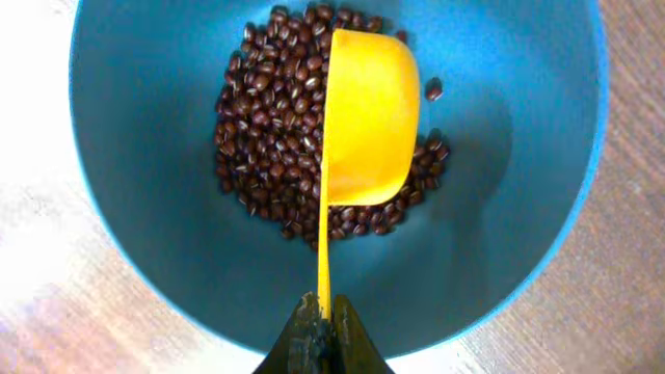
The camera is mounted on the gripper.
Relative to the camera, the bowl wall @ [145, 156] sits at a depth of 14 cm.
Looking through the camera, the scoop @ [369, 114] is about 10 cm away.
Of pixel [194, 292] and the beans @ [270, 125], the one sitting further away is the beans @ [270, 125].
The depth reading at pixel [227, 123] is 17 cm.
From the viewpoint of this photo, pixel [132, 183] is 14 cm away.
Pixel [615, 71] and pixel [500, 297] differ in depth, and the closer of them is pixel [500, 297].
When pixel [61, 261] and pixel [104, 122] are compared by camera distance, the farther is pixel [61, 261].
